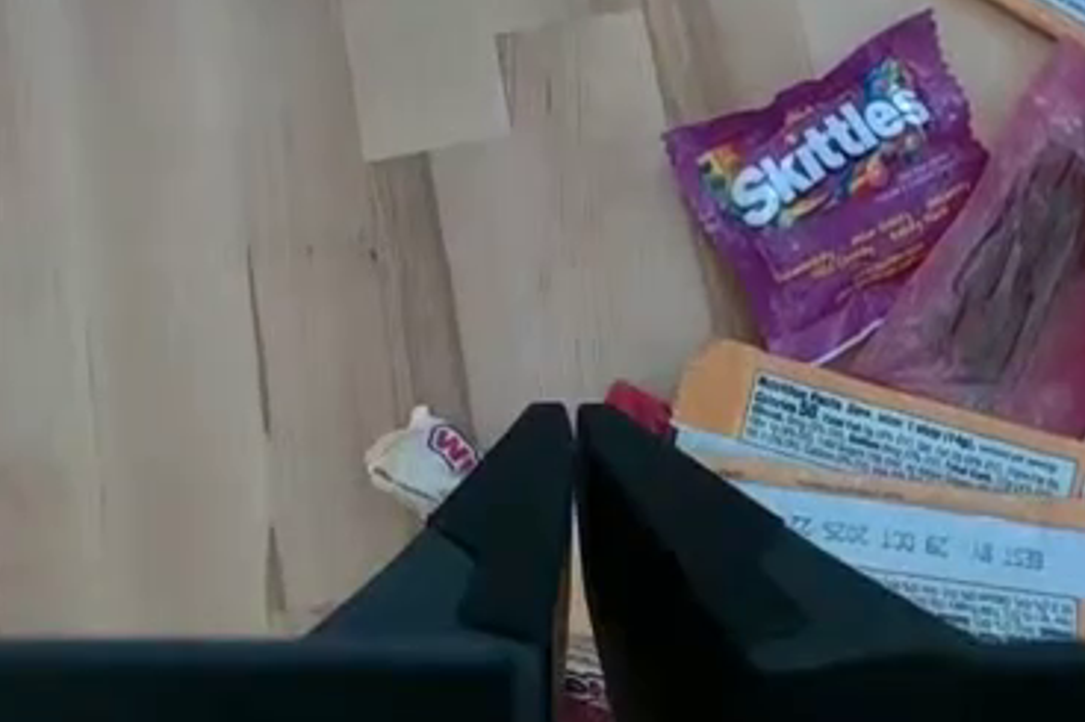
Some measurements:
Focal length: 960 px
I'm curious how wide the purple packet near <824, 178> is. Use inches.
2.9 inches
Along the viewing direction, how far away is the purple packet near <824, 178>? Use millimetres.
248 millimetres
